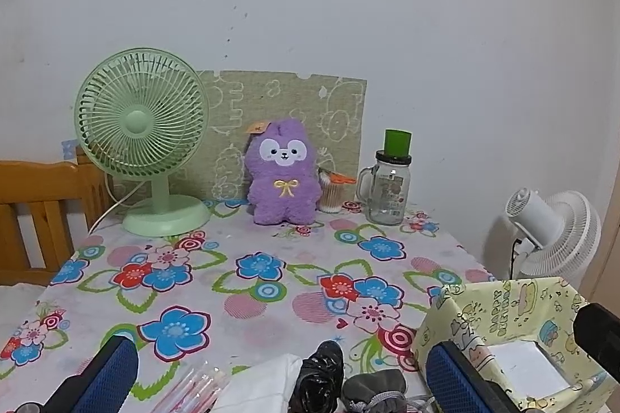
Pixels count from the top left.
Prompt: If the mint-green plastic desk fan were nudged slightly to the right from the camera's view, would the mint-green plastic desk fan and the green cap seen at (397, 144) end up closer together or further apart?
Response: closer together

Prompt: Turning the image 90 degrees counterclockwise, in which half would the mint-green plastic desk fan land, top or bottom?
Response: bottom

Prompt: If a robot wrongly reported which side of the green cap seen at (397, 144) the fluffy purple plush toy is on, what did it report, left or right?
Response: right

